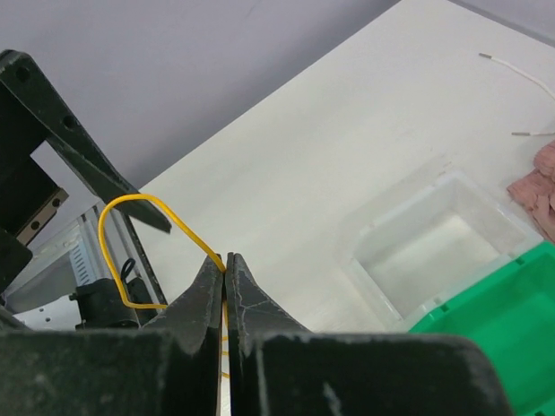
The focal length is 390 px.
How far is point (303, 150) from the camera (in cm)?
65.4
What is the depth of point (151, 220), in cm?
23.2
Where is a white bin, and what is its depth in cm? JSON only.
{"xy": [427, 248], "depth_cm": 50.5}
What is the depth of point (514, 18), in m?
0.61
